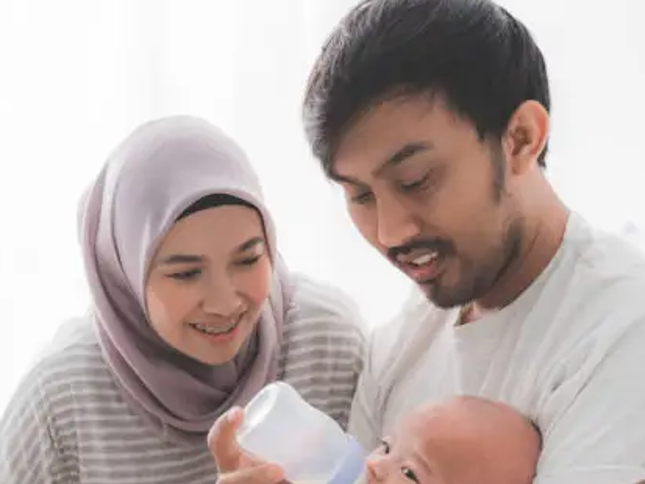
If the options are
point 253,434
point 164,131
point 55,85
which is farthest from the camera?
point 55,85

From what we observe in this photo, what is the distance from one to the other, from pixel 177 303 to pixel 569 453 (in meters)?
0.53

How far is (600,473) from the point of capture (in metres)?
1.37

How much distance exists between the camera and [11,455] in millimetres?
1755

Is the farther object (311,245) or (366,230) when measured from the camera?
(311,245)

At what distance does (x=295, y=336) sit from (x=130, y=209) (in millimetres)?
298

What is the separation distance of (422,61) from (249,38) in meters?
1.49

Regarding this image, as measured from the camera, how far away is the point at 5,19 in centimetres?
281

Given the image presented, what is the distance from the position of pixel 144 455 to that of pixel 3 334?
116 centimetres

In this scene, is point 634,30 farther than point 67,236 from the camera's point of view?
No

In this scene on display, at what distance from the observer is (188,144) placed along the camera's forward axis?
172 centimetres

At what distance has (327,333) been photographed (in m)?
1.88

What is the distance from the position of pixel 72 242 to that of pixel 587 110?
119cm

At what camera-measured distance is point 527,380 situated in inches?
59.6

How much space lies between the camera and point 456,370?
1611mm

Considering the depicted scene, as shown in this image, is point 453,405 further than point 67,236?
No

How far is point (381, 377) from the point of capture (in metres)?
1.76

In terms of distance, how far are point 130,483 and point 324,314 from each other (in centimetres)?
35

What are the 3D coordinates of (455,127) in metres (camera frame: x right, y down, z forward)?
(0.14, -0.12, 1.51)

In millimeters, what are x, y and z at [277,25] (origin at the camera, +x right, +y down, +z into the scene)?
(-97, -452, 2963)

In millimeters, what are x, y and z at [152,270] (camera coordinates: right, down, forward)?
(-209, 35, 1701)

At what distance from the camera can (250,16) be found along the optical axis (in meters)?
2.94

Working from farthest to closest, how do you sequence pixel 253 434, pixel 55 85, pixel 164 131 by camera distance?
pixel 55 85 > pixel 164 131 > pixel 253 434
